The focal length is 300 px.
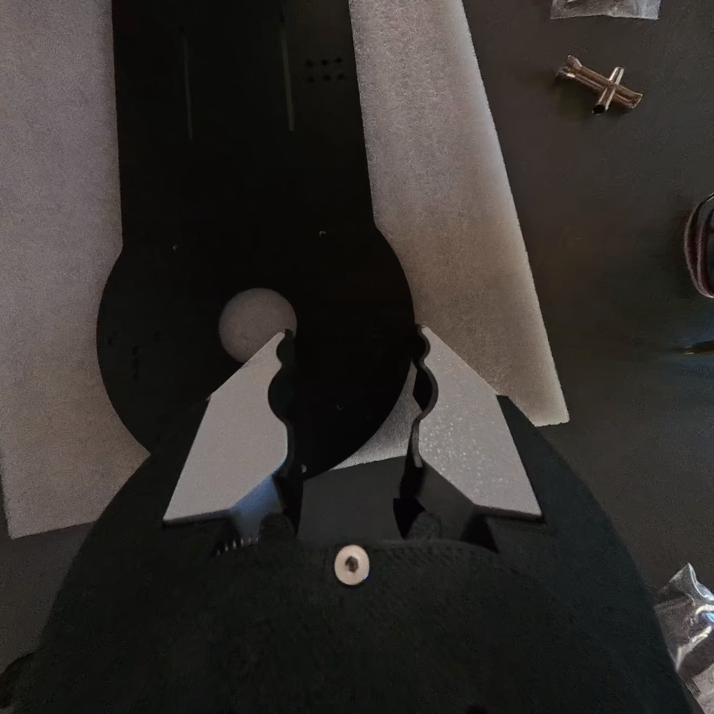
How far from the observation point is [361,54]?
0.168 meters

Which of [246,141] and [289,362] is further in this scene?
[246,141]

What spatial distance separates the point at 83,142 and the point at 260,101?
0.322 ft

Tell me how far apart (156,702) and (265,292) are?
14.2 cm

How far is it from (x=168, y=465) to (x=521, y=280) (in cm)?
17.2

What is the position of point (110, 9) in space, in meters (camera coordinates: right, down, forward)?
(-0.139, -0.196, 0.169)

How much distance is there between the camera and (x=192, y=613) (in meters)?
0.045

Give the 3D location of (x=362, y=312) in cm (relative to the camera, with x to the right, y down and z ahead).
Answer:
(0.3, -2.3, 15.5)

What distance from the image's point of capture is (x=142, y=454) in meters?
0.150

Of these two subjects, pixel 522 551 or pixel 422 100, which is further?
pixel 422 100

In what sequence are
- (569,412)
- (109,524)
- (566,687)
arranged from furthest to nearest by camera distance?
(569,412), (109,524), (566,687)

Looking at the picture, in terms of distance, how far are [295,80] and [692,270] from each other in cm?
23.8

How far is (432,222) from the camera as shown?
0.161 metres

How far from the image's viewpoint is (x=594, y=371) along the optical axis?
0.159m

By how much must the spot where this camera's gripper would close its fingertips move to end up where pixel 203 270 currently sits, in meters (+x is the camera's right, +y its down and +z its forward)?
(-0.077, -0.032, 0.002)

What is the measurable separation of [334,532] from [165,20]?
29.1cm

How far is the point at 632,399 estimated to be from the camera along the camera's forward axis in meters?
0.158

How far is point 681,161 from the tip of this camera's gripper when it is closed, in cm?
20.9

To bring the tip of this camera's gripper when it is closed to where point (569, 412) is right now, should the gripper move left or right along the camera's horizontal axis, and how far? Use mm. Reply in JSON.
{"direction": "right", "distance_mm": 113}

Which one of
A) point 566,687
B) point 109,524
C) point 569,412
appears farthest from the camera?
point 569,412

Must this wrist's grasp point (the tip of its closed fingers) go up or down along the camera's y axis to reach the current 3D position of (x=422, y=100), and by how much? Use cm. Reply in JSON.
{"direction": "up", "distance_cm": 12.9}

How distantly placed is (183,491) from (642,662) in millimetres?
84

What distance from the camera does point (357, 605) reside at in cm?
4.6

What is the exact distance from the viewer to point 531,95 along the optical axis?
0.171 meters

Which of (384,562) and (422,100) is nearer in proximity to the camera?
(384,562)

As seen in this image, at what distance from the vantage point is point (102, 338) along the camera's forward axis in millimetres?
151

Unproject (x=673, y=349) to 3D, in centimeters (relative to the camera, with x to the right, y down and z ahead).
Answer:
(16.9, -0.4, 16.0)
